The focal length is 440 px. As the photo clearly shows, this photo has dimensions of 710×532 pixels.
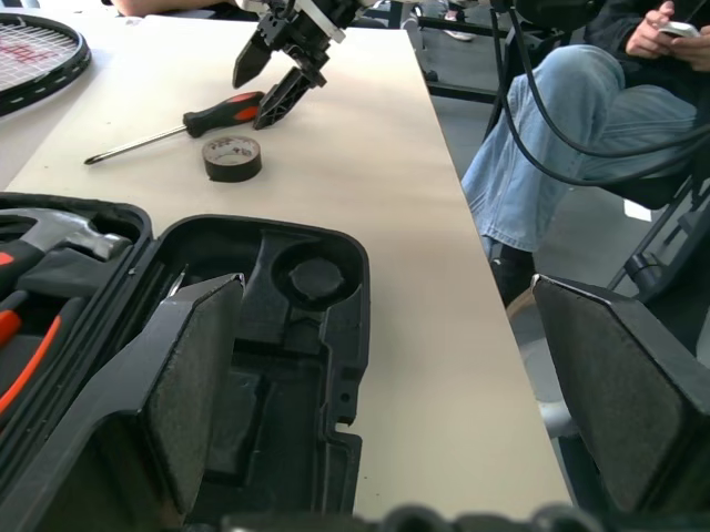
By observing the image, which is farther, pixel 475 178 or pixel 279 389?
pixel 475 178

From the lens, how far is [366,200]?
372 millimetres

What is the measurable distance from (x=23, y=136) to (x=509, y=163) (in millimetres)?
834

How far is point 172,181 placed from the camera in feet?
1.23

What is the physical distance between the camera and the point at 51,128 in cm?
41.8

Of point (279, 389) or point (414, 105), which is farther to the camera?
point (414, 105)

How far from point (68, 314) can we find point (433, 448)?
213mm

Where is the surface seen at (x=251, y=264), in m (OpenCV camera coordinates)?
(-0.071, -0.002, 0.299)

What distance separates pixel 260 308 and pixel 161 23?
576 millimetres

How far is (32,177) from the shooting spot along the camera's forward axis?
0.36m

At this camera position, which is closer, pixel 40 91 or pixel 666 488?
pixel 666 488

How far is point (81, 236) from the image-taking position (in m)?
0.29

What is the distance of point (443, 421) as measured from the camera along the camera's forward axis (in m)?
0.24

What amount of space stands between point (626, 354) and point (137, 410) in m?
0.07

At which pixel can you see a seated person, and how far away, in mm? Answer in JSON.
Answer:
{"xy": [584, 102], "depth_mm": 845}

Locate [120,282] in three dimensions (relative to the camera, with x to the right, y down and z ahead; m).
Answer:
(-0.139, 0.008, 0.257)

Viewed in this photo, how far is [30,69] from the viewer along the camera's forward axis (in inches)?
18.83

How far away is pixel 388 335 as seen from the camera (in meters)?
0.28
